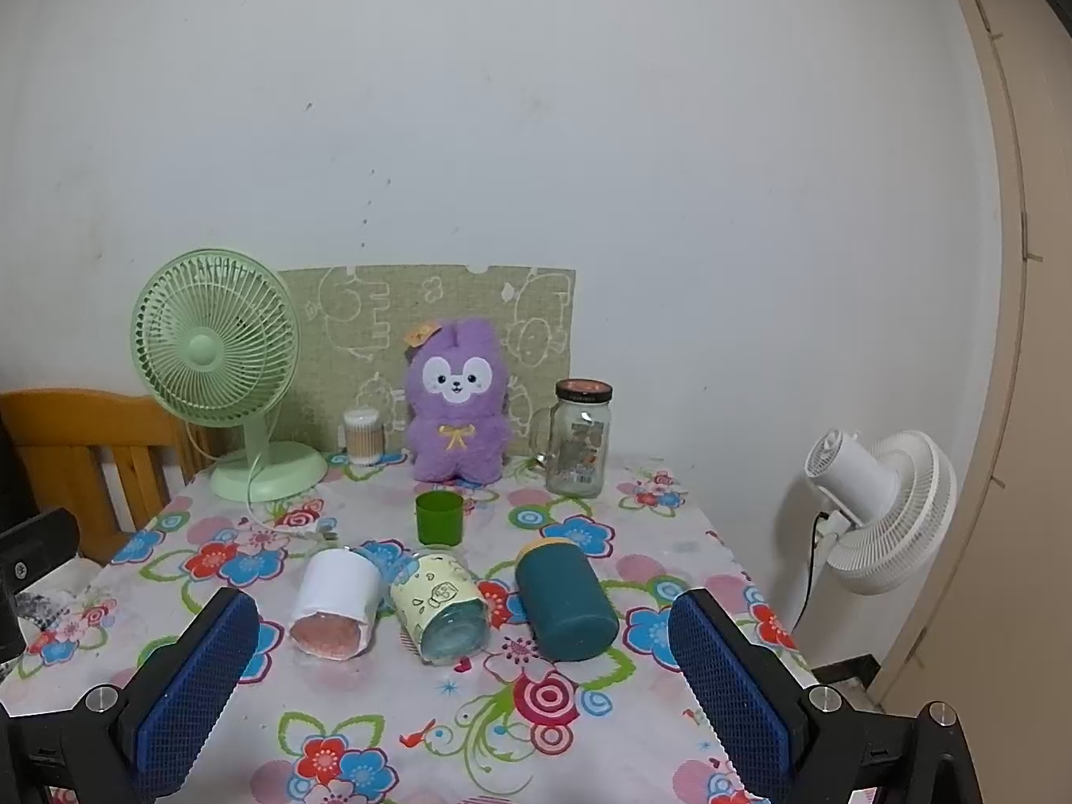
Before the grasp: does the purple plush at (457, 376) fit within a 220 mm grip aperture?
yes
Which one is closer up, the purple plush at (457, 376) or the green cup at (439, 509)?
green cup
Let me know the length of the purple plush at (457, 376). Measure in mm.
216
